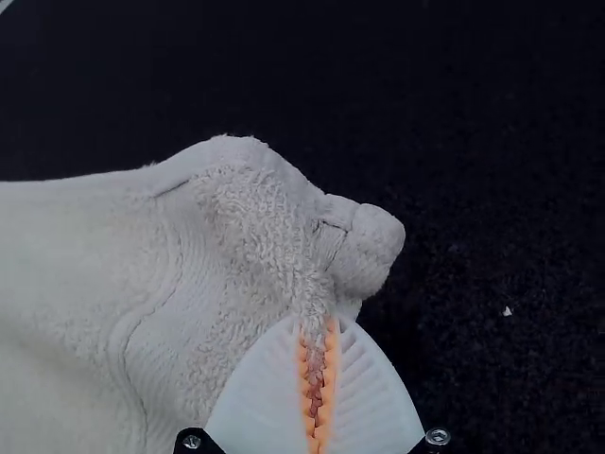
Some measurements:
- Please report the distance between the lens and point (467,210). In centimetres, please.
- 15.8 centimeters.
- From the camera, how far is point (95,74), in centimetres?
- 29.5 centimeters.
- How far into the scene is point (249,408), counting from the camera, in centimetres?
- 9.9 centimeters.
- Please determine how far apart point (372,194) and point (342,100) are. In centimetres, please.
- 5.1 centimeters.
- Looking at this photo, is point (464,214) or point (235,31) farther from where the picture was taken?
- Point (235,31).
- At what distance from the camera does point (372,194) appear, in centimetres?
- 17.2 centimeters.
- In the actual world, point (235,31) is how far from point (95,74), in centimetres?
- 10.3 centimeters.
